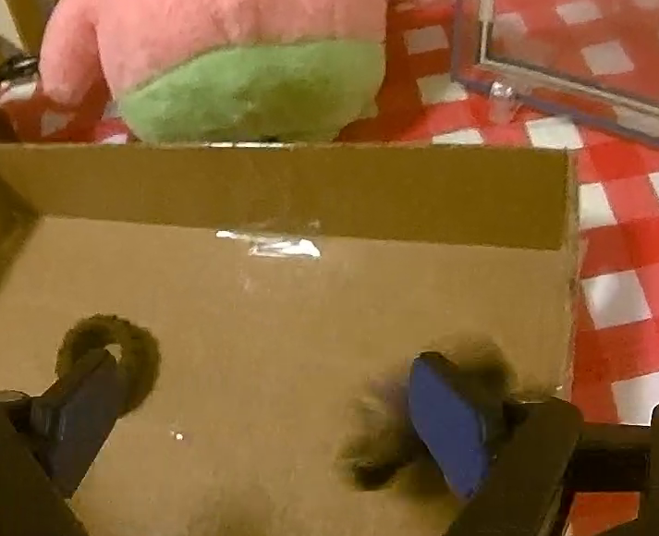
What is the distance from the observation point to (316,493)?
26.8cm

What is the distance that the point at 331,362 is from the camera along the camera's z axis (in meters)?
0.30

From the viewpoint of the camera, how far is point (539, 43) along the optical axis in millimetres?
346

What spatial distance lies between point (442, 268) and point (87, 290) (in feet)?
0.61

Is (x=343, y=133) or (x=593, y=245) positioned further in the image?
(x=343, y=133)

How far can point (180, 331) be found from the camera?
0.33 meters

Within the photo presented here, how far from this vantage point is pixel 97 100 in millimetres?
475

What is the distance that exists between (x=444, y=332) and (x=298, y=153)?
0.10m

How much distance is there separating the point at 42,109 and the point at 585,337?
41.5 cm

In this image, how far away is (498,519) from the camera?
7.0 centimetres

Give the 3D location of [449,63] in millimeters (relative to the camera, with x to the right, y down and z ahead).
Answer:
(77, -126, 415)

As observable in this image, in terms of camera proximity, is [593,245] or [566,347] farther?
[593,245]

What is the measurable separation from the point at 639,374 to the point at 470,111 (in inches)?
7.28

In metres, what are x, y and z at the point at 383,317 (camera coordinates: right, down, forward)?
(0.024, 0.023, 0.313)

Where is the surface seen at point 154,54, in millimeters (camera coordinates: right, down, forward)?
(-87, -107, 328)

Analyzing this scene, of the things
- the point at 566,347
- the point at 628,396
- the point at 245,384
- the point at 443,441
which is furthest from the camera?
the point at 245,384

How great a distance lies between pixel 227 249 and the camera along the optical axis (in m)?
0.35

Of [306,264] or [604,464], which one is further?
[306,264]

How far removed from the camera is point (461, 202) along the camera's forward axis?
11.94 inches

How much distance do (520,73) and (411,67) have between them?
0.08 metres

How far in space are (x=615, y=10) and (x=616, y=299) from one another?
0.471 feet

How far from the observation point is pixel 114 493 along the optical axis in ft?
0.93

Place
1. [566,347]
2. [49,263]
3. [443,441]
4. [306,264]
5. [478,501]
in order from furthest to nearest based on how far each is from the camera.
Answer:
[49,263]
[306,264]
[566,347]
[443,441]
[478,501]
